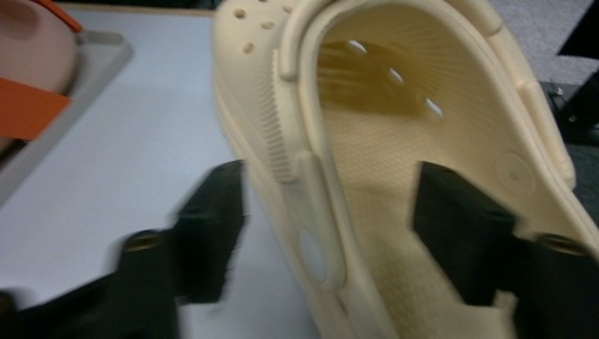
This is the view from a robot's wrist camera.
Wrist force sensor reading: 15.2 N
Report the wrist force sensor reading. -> The wrist force sensor reads 15.2 N.
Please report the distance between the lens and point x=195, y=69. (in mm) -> 238 mm
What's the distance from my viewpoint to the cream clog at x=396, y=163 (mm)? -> 145 mm
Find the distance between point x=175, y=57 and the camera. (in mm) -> 249 mm
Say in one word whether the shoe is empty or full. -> Empty
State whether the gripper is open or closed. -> The gripper is open.
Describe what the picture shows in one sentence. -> A cream clog with ventilation holes sits on a pale tabletop in front of two black gripper fingers, with a grey tray-like object and something orange at the left.
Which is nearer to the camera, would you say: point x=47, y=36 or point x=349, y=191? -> Point x=349, y=191
